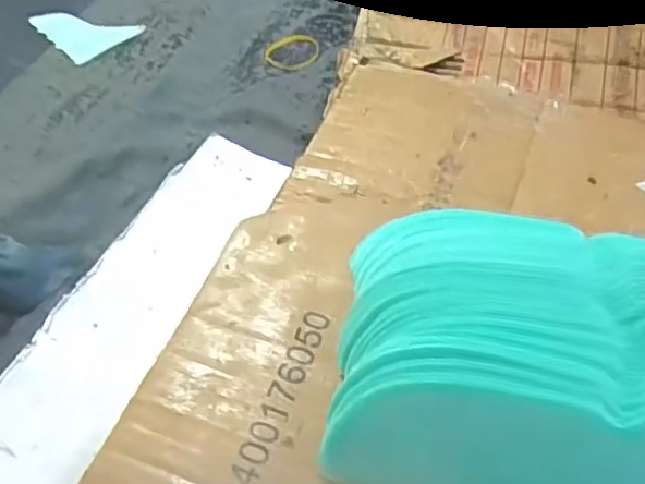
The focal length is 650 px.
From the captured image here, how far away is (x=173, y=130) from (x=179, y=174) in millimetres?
48

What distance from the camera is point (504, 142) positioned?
1.444 feet

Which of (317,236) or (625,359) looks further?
(317,236)

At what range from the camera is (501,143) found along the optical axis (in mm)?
440

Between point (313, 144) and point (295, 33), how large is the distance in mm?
134

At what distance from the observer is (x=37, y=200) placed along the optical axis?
1.408 ft

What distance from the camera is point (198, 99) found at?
495 mm

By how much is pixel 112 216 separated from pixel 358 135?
0.565 feet

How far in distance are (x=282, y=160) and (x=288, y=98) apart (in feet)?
0.201

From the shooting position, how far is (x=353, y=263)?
1.208ft

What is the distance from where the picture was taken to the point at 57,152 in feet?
1.506

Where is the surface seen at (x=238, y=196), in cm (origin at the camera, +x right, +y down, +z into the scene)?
(-5.6, -3.0, 43.2)

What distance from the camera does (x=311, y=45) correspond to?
52.4 cm

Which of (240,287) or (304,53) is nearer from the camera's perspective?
(240,287)

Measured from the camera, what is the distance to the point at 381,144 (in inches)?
17.46

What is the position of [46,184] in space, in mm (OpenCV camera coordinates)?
(-186, -39, 441)

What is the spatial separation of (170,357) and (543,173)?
0.257 meters

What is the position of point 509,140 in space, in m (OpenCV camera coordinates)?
(0.126, -0.069, 0.441)

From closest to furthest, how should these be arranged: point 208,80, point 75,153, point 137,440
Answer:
point 137,440
point 75,153
point 208,80

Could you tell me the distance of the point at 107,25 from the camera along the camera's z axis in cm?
56.3

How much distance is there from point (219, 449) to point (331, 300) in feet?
0.324

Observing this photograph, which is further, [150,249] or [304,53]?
[304,53]

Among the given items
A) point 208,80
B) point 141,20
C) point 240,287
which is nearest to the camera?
point 240,287
